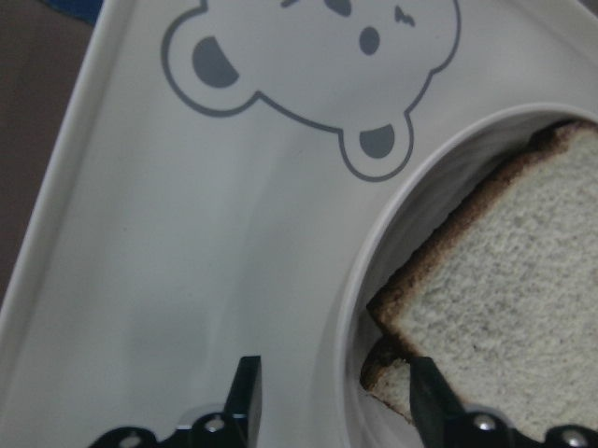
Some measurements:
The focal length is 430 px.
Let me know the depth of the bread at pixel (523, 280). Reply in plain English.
The camera is separated from the bread at pixel (523, 280) by 16.4 cm.
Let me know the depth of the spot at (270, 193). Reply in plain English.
The camera is separated from the spot at (270, 193) by 16.2 cm.
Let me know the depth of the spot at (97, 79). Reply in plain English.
The camera is separated from the spot at (97, 79) by 13.2 cm.
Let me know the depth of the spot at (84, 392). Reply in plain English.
The camera is separated from the spot at (84, 392) by 14.3 cm.
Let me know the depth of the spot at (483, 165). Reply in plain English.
The camera is separated from the spot at (483, 165) by 18.5 cm.
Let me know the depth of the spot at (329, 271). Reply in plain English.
The camera is separated from the spot at (329, 271) by 17.5 cm.
